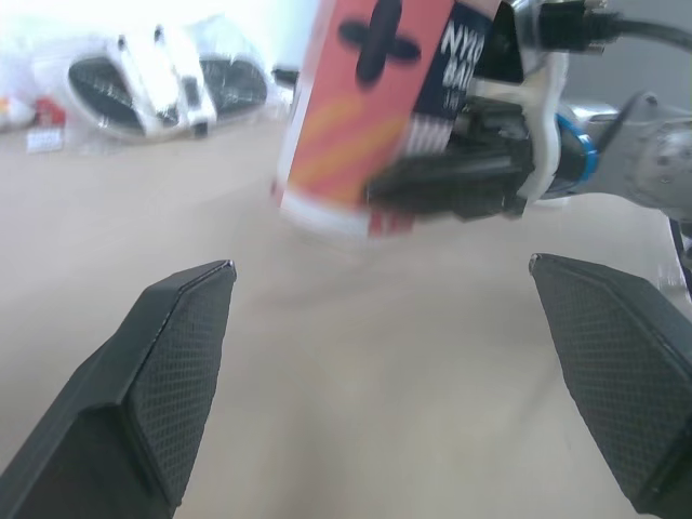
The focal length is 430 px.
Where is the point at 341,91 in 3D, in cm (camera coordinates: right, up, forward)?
(-0.2, 6.6, 17.1)

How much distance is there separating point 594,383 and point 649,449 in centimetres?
1.5

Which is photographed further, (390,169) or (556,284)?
(390,169)

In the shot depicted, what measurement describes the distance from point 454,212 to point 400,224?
0.027 m

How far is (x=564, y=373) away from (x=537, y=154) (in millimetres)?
167

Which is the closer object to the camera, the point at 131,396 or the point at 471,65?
the point at 131,396

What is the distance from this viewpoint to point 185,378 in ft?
0.231

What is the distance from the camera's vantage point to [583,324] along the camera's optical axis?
8.0cm

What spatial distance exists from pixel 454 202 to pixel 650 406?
0.476 ft

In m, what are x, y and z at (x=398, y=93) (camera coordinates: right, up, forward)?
(0.021, 0.065, 0.172)

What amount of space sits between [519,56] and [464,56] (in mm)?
50

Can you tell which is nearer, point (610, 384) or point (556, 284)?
point (610, 384)

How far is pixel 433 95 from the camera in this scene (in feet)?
0.594

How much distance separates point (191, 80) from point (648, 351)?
1.910 feet

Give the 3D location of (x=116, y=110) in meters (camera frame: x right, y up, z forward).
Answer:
(-0.264, 0.167, 0.490)

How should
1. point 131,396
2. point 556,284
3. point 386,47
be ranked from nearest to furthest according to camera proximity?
1. point 131,396
2. point 556,284
3. point 386,47

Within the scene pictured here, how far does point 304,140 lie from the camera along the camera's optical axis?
182 millimetres

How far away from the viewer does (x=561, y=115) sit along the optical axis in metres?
0.253

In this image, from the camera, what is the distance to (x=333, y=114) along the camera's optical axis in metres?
0.173

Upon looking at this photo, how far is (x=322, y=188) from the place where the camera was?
7.30 inches

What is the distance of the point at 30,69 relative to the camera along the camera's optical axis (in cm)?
48.8

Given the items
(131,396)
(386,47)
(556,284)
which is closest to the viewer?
(131,396)

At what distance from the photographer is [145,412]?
5.9 cm
